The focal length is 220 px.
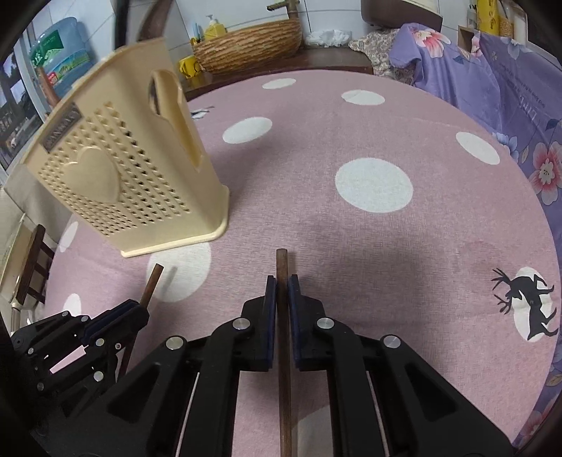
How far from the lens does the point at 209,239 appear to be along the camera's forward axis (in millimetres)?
173

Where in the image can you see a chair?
[32, 267]

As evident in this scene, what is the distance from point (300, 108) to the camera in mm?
284

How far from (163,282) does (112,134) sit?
12.5 centimetres

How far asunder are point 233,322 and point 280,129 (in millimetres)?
242

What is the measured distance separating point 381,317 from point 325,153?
164 mm

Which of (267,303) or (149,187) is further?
(149,187)

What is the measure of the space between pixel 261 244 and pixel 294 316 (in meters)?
0.09

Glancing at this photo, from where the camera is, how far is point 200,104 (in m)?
0.41

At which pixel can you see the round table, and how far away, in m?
(351,123), 0.237 m

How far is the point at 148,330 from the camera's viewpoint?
0.14 m

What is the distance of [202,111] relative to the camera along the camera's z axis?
37.5 cm

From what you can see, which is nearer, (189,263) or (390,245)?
(390,245)

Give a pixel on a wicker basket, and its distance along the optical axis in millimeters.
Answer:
(246, 46), 444 millimeters

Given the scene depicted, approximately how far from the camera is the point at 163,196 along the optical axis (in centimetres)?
13.2

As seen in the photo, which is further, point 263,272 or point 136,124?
point 263,272

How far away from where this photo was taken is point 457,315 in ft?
0.32

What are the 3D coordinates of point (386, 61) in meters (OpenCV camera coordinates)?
(0.273, -0.432, 0.391)

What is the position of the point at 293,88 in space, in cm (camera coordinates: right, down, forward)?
(2.2, -25.7, 34.3)

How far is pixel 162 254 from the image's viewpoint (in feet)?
0.58
